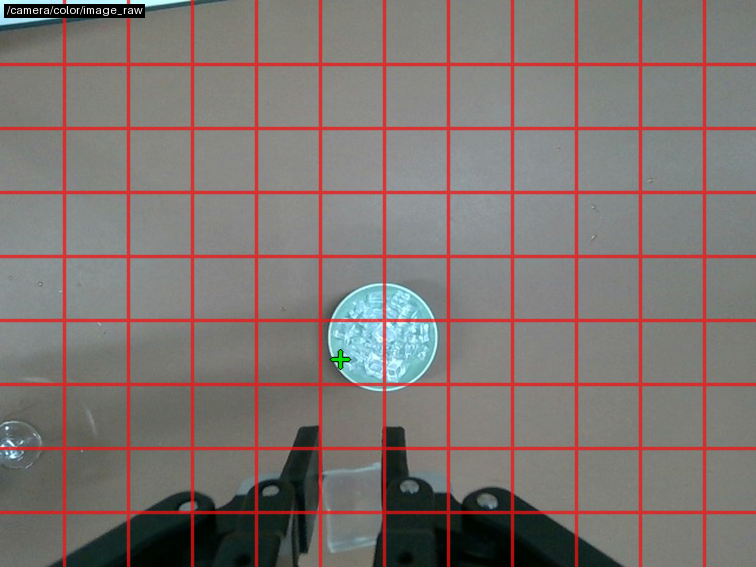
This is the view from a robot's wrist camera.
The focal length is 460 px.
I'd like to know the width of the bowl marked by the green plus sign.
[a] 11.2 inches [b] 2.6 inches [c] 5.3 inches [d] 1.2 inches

[c] 5.3 inches

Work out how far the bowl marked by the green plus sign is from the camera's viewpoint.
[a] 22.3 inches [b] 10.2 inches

[a] 22.3 inches

